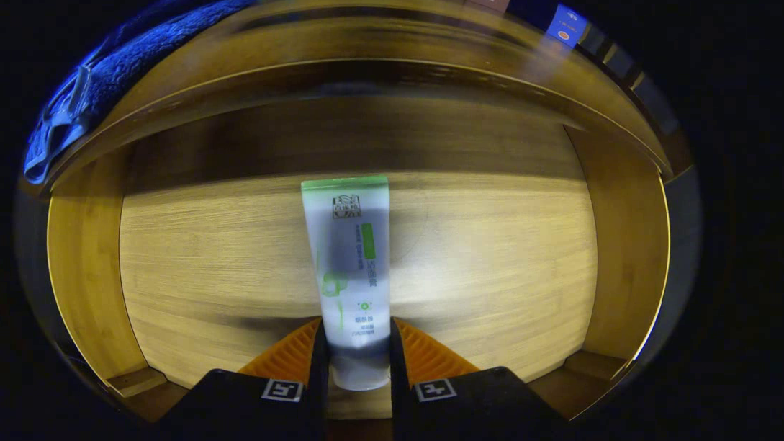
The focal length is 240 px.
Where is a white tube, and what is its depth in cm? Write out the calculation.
Location: (347, 308)
Endpoints: (317, 287), (389, 281)
Size in pixels = √((389 - 317)² + (287 - 281)²) = 72 px
Actual size ≈ 3.6 cm
Depth = focal length · actual size / size in pixels = 240 · 3.6 / 72 = 12.0 cm
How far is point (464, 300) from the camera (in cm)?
15.6
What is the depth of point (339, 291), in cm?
11.4
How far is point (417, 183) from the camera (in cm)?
16.5
